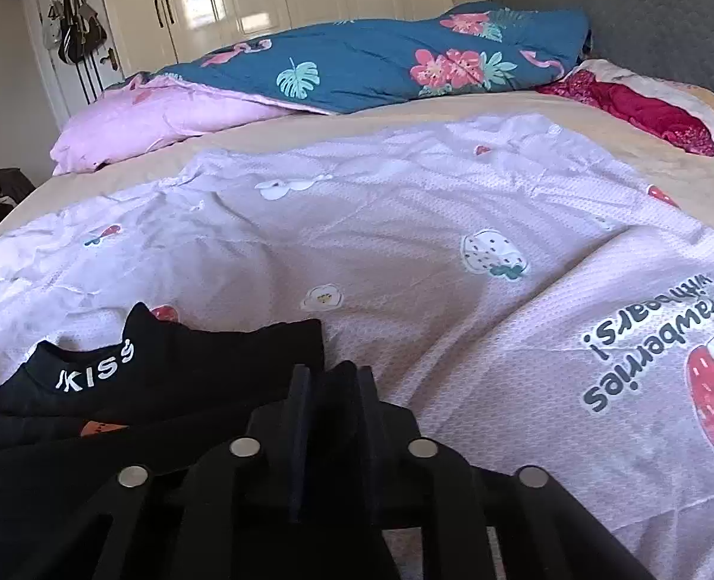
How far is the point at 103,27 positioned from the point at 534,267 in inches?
125.56

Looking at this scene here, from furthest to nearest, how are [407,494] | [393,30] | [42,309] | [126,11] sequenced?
[126,11], [393,30], [42,309], [407,494]

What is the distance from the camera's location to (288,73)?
784 mm

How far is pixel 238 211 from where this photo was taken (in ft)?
1.366

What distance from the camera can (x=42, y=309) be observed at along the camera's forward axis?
31.9 cm

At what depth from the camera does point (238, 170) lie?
0.498m

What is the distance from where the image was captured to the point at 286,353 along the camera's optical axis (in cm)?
22.2

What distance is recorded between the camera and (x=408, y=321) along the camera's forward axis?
0.821 ft

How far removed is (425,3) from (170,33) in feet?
5.892

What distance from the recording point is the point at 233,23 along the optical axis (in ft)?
6.021

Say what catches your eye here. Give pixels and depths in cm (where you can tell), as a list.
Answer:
- lilac quilt [484,283]: 26.8 cm
- blue floral duvet [395,57]: 74.8 cm
- grey headboard [692,28]

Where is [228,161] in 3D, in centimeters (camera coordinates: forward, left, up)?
(52.2, 19.9, 20.2)

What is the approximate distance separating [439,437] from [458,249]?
17.4 cm

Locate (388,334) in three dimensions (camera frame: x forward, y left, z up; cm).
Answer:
(24.4, -2.1, -3.0)

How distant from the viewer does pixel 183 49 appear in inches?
72.86

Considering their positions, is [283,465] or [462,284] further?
[462,284]

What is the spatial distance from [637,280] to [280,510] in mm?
306

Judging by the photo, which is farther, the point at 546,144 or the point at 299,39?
the point at 299,39
